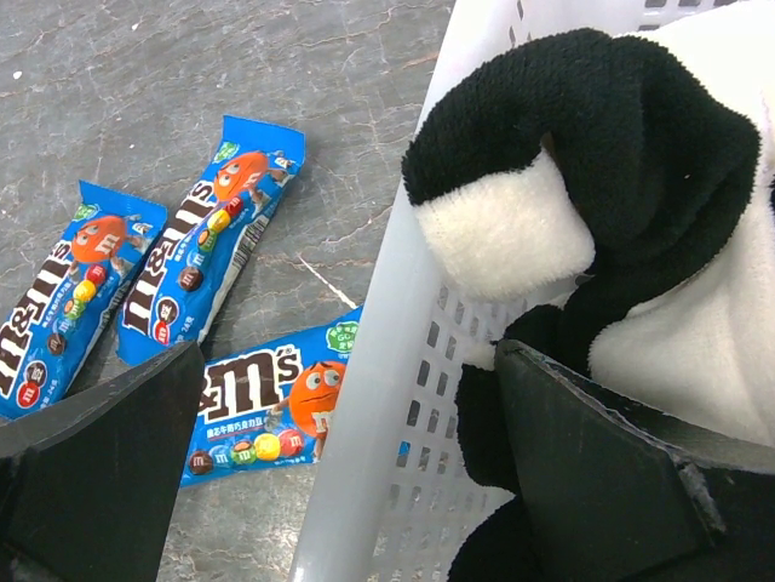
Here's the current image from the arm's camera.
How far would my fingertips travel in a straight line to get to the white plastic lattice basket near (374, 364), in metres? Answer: Estimated at 0.03 m.
